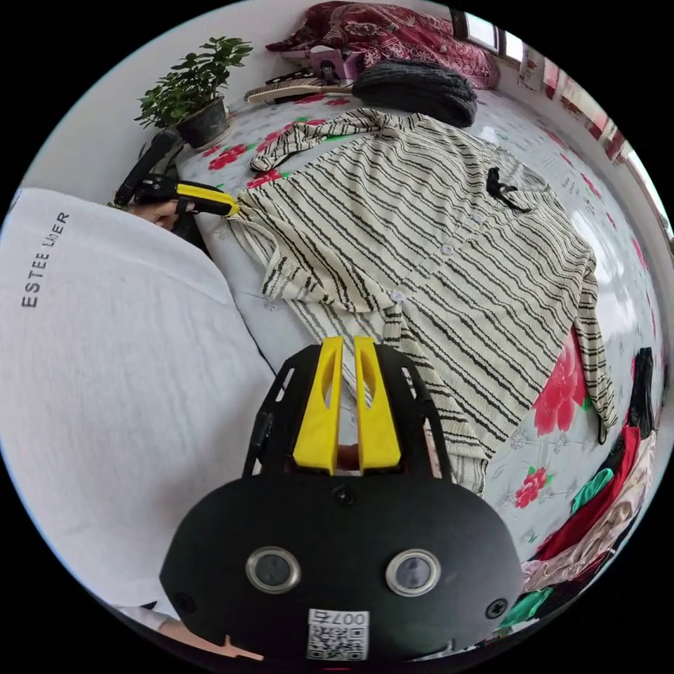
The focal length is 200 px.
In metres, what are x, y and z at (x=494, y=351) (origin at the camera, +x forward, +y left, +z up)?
(0.217, -0.212, -0.011)

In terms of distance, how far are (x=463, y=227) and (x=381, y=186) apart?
0.160 meters

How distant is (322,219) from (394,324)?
0.678 ft

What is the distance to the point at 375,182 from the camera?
28.4cm

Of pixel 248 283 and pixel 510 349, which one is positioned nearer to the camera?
pixel 510 349

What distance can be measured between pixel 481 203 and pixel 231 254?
45.9cm

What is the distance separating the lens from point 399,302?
0.241 meters

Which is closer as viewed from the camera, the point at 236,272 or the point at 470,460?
the point at 470,460

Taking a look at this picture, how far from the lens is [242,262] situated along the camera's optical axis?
29.3 centimetres

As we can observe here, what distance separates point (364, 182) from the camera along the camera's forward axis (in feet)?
0.944

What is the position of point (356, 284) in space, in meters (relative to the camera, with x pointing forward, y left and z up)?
(0.250, -0.024, 0.077)

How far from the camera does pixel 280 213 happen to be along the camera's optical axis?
0.950 feet

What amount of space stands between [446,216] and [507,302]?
165 millimetres

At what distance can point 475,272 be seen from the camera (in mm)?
237

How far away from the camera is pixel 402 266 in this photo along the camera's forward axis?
0.252m

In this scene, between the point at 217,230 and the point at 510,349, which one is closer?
the point at 510,349

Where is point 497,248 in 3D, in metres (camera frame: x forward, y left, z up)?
(0.234, -0.259, 0.154)

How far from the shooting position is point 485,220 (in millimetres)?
242

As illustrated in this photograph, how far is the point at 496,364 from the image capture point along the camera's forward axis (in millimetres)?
213

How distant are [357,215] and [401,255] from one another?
0.330ft

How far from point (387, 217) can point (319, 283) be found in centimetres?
15.5
